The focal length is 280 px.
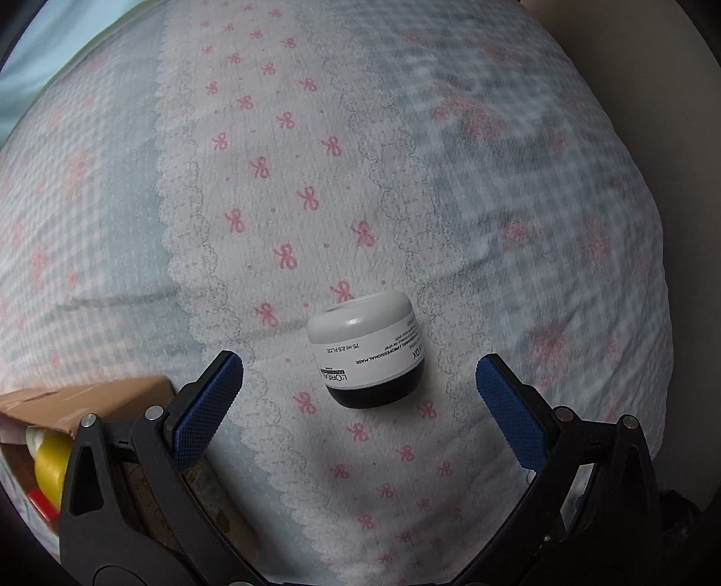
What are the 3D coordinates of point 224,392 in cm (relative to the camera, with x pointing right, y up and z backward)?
(-5.3, -4.6, -9.2)

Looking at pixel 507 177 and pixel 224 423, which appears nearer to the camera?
pixel 224 423

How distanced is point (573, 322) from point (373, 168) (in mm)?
197

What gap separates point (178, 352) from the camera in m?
0.152

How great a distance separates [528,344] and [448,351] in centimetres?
6.6

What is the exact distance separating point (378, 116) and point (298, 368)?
0.175 meters

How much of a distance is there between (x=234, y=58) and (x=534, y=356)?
34.0 cm

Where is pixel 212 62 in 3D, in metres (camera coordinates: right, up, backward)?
(-0.128, 0.184, -0.160)

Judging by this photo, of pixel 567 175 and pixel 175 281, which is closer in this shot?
pixel 175 281

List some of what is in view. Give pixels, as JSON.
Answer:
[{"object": "cardboard box", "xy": [90, 401]}, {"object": "yellow tape roll", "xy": [50, 469]}]

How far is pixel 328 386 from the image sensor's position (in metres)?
0.127

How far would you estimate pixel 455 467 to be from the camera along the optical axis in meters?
0.165

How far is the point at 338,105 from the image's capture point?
0.167 metres

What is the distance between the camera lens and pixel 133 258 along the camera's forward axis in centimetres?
14.8

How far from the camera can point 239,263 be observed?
0.157m

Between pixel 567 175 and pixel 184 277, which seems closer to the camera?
pixel 184 277

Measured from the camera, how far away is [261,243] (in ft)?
0.521

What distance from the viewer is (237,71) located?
0.163 m
